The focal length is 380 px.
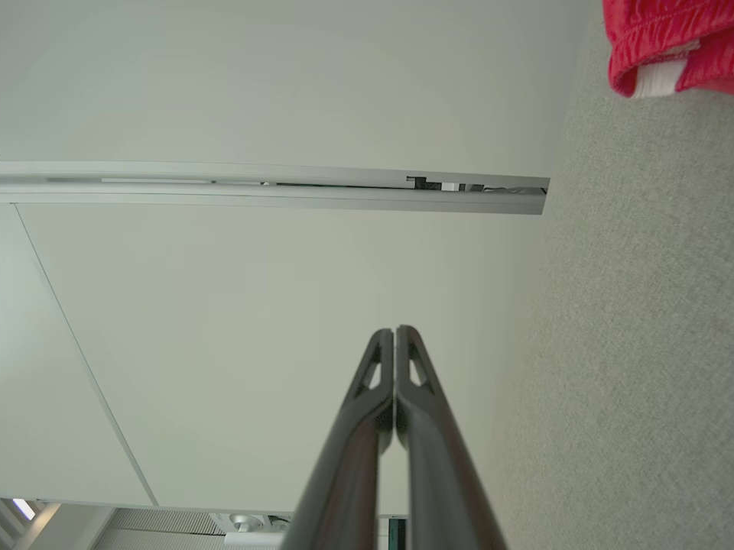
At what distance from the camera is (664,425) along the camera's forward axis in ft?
0.576

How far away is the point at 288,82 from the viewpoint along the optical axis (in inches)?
24.04

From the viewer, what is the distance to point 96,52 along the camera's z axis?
0.598 m

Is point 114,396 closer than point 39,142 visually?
No

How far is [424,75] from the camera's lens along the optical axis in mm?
603

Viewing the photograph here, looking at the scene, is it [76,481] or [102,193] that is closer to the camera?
[102,193]

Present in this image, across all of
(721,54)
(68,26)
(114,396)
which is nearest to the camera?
(721,54)

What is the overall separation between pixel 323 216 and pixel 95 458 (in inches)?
32.97

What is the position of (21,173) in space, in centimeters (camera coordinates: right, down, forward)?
(-58.4, -17.0, 66.3)

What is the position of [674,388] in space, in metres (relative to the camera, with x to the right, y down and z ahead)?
(0.153, 0.056, 0.172)

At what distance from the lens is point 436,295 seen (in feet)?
2.368

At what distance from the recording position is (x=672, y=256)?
18.5 cm

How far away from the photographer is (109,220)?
0.683 m

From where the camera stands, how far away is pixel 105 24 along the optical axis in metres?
0.584

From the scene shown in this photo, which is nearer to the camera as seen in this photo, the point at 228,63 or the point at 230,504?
the point at 228,63

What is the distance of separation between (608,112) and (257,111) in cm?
52.2

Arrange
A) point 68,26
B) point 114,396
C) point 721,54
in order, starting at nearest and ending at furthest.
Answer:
point 721,54
point 68,26
point 114,396

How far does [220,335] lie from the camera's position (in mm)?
765

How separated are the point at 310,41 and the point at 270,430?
30.51 inches

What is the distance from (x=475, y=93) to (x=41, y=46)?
26.16 inches

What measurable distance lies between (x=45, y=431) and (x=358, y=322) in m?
0.793

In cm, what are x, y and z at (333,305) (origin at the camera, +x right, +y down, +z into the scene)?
(-6.7, 6.0, 74.1)

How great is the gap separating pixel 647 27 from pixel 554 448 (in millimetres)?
285
